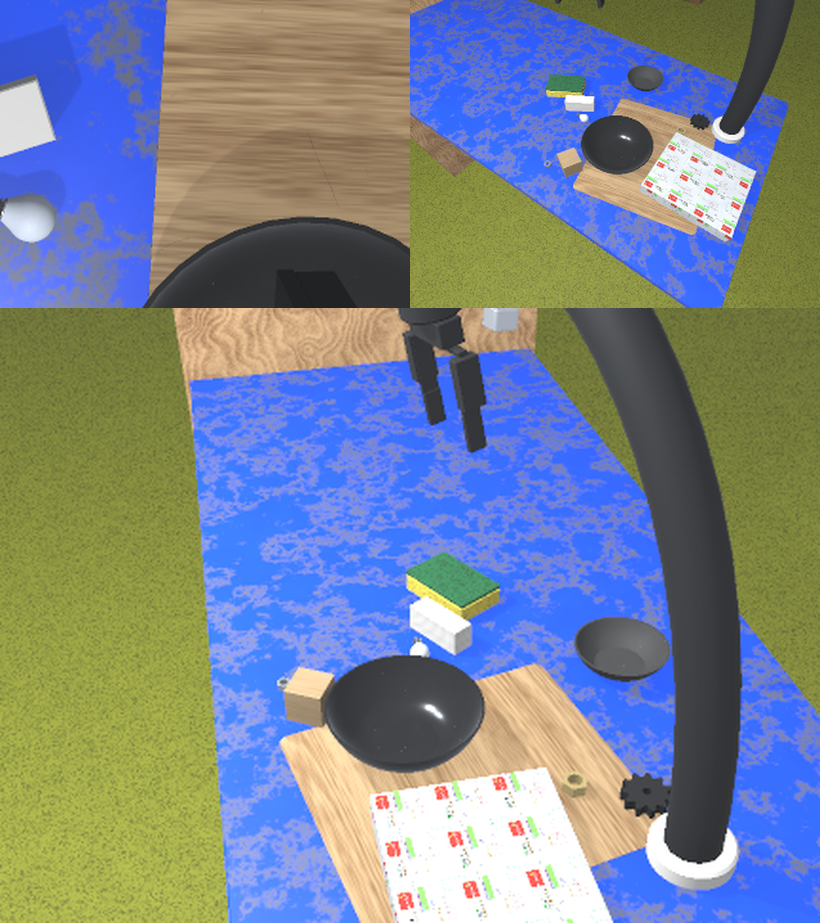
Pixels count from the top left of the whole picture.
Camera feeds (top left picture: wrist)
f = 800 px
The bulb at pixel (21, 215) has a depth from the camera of 39cm.
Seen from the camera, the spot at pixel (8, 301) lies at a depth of 42cm.
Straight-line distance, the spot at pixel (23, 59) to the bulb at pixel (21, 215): 8cm.
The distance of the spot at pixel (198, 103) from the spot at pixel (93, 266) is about 10cm.
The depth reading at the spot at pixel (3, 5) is 40cm.
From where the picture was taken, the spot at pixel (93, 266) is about 43cm away.
